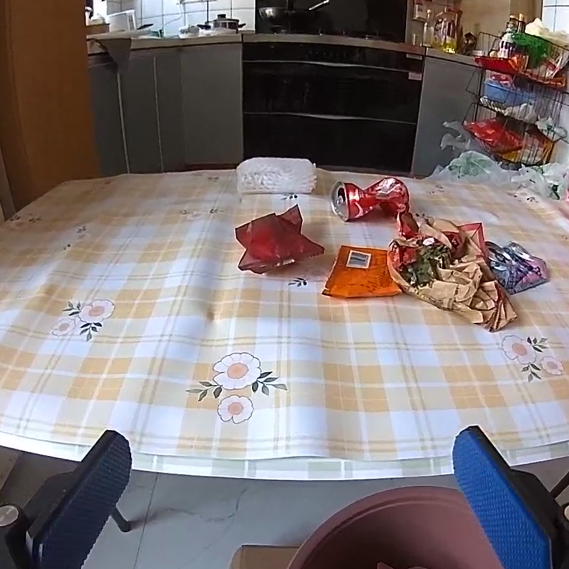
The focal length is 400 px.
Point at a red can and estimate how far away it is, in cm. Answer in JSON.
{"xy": [351, 202], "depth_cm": 50.2}
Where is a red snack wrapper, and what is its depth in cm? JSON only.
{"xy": [271, 240], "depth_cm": 40.0}
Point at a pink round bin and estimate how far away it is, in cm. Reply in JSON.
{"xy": [423, 525], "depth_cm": 35.8}
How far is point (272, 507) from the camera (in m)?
0.70
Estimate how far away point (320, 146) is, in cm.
196.1
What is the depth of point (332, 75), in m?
1.71
